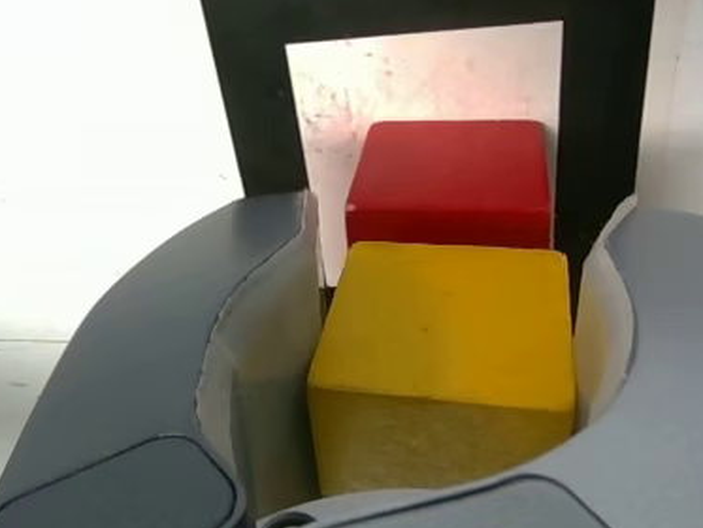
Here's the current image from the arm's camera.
1. Report the depth value at the spot at pixel (36, 264).
Along the camera's viewing axis, the spot at pixel (36, 264) is 22.2 cm out.
2. Report the depth value at the spot at pixel (80, 272).
Along the camera's viewing axis, the spot at pixel (80, 272) is 22.1 cm out.
3. Report the depth value at the spot at pixel (441, 119).
Along the camera's viewing axis, the spot at pixel (441, 119) is 17.6 cm out.
4. Report the depth value at the spot at pixel (132, 444).
Along the camera's viewing axis, the spot at pixel (132, 444) is 7.4 cm out.
5. Report the depth value at the spot at pixel (592, 208).
Along the camera's viewing axis, the spot at pixel (592, 208) is 18.5 cm out.
6. Report the depth value at the spot at pixel (74, 387).
Along the camera's viewing axis, the spot at pixel (74, 387) is 8.2 cm out.
